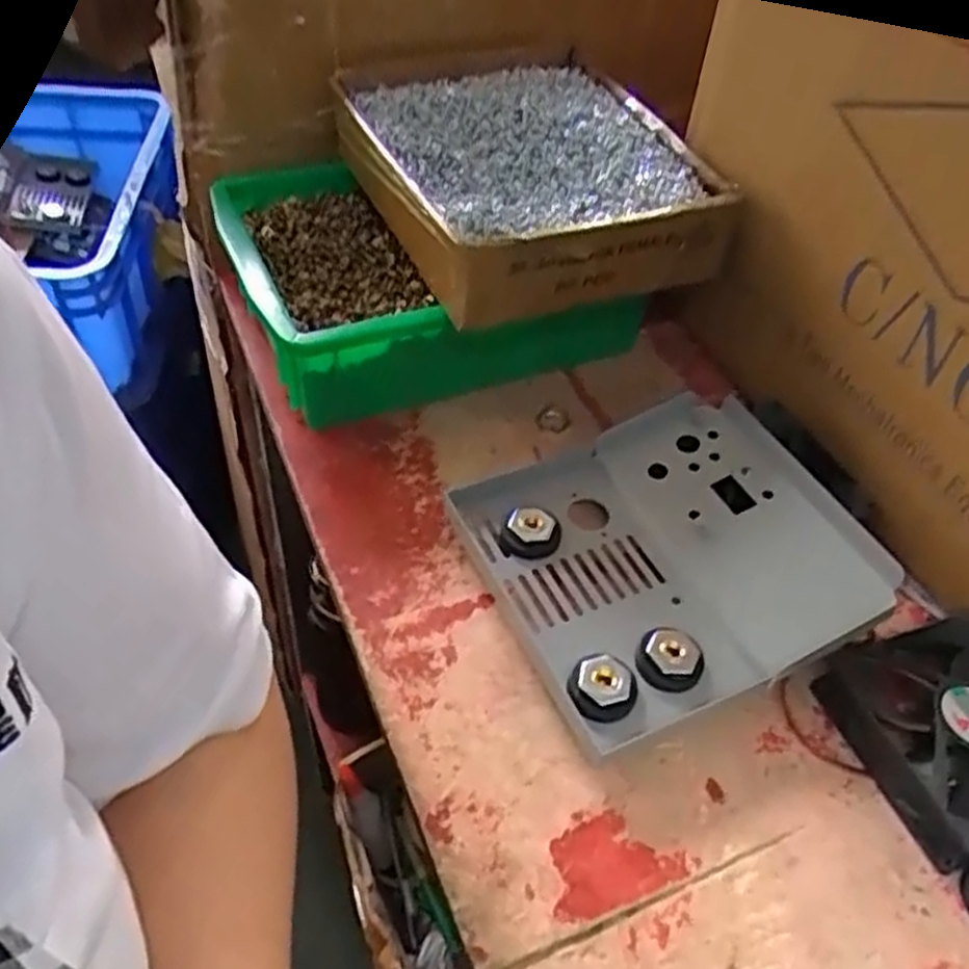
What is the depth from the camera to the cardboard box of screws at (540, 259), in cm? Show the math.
Opposite edges: (361, 187), (737, 187)
True span across the view ≈ 22.8 cm
Span in pixels = 737 − 361 = 376 px
Focal length ≈ 830 px
Depth = focal length × true span ÷ span in pixels = 830 × 22.8 ÷ 376 = 50.3 cm
